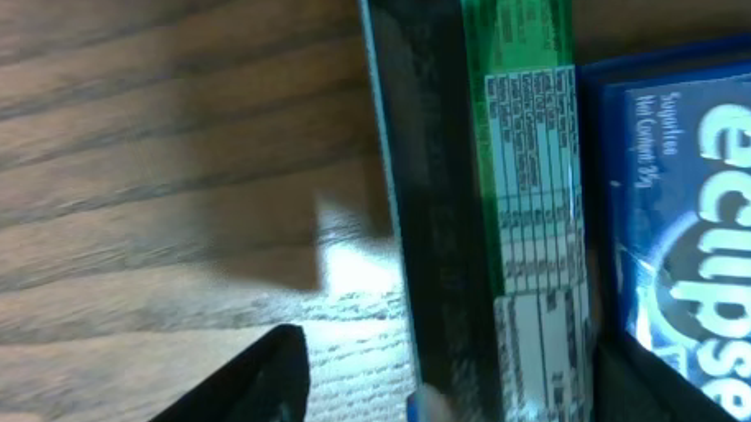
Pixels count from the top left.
Operator: Determine the left-right offset of the blue Eclipse gum pack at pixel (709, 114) from the fingertips. [millimeters]
Robot: right by 40
Operator: In the tool frame, what's the up-or-down component of the offset to the blue Eclipse gum pack from the tool axis in millimeters?
Robot: up by 44
Operator: How far does the camera sit from the blue Eclipse gum pack in millimeters?
Robot: 79
